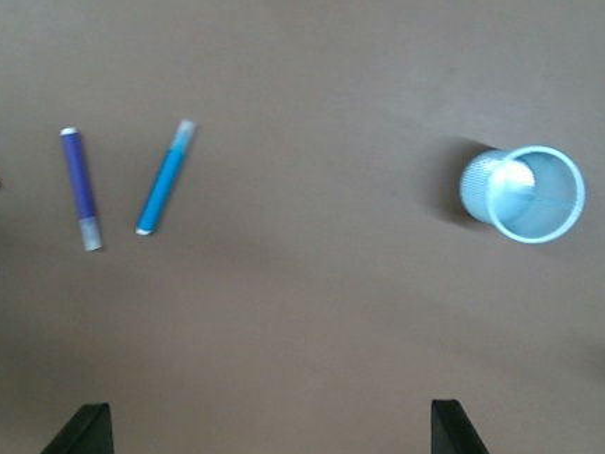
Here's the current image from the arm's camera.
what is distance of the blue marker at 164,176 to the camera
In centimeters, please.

I'd estimate 57.5cm.

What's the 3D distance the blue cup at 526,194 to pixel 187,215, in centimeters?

36.7cm or so.

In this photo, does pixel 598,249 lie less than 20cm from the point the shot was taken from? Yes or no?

no

